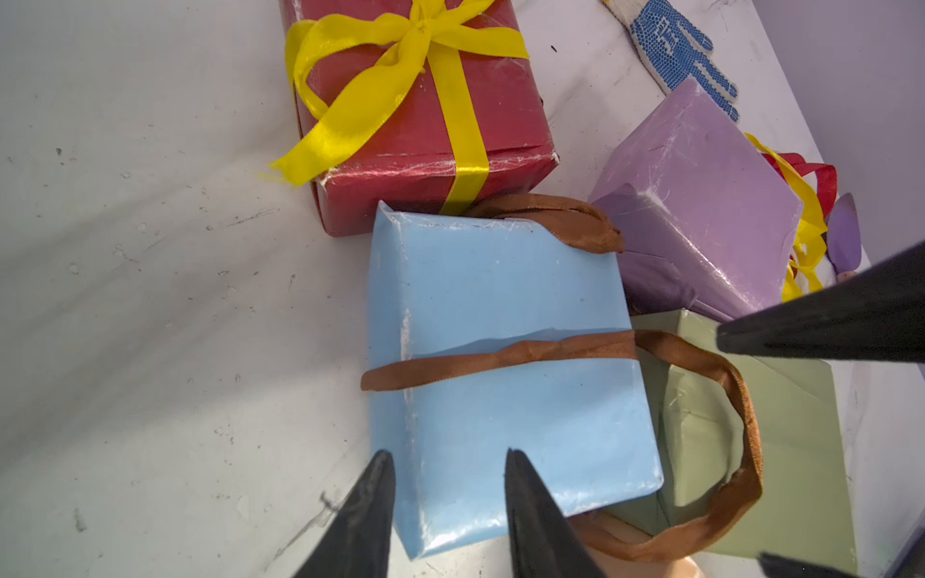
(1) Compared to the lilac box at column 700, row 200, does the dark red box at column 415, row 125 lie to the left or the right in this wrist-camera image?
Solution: left
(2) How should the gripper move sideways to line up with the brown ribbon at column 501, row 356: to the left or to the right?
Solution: right
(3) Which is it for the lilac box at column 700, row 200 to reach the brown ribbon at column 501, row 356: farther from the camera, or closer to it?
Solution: closer
